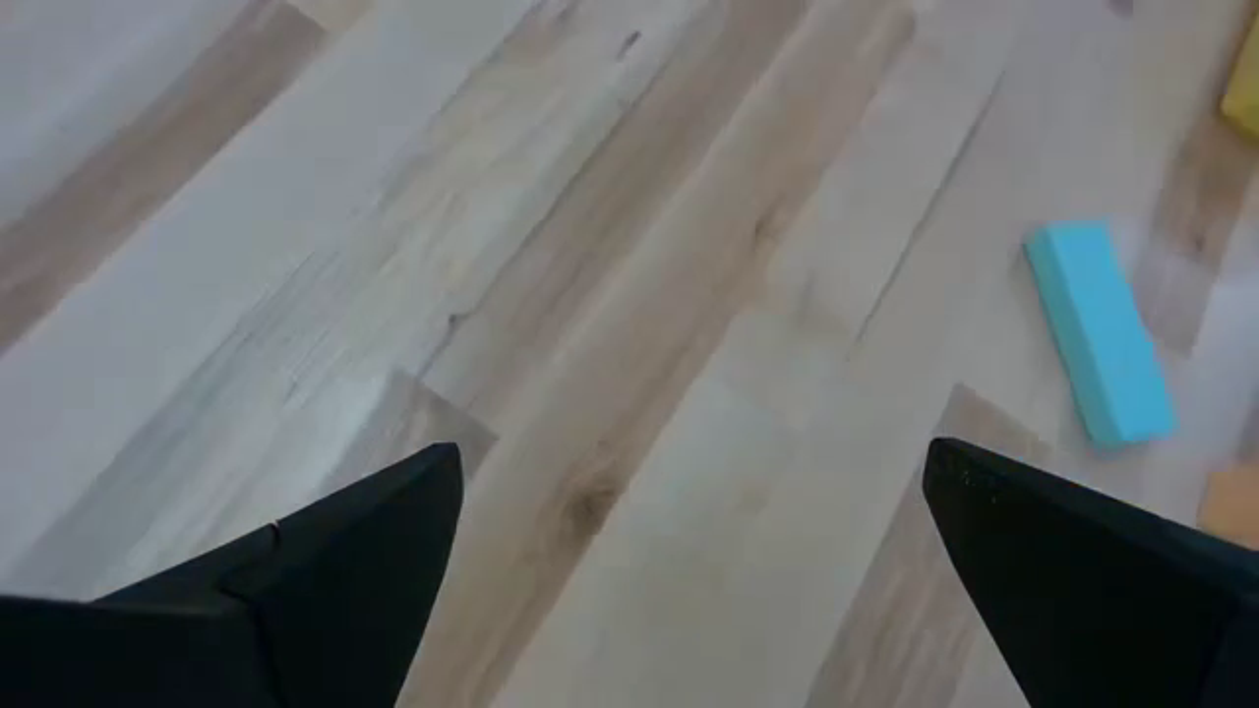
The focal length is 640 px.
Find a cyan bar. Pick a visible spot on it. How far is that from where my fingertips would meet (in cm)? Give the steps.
Where the fingertips would meet: pixel (694, 472), depth: about 11.0 cm
Cyan bar: pixel (1098, 358), depth: about 24.7 cm
Forward = object depth - fingertip depth = 24.7 - 11.0 = 13.7 cm
Right of the fingertips: about 17.1 cm
Down from the fingertips: about -2.0 cm
Total distance = sqrt(forward^2 + right^2 + down^2) = sqrt(13.7^2 + 17.1^2 + (-2.0)^2) = 22.0 cm
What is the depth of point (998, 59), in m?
0.29
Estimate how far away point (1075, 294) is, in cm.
25.2
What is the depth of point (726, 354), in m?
0.23
